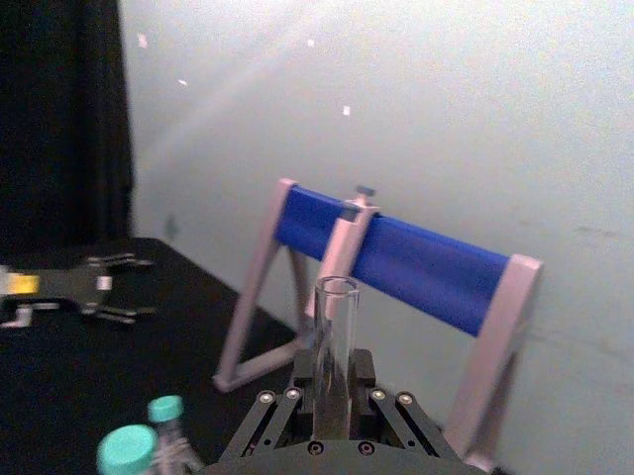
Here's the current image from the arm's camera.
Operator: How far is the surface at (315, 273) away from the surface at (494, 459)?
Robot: 0.327 m
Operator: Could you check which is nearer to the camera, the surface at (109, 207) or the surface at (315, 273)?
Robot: The surface at (315, 273)
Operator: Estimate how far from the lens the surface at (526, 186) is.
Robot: 0.382 m
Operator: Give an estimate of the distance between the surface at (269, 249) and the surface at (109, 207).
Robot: 0.729 m
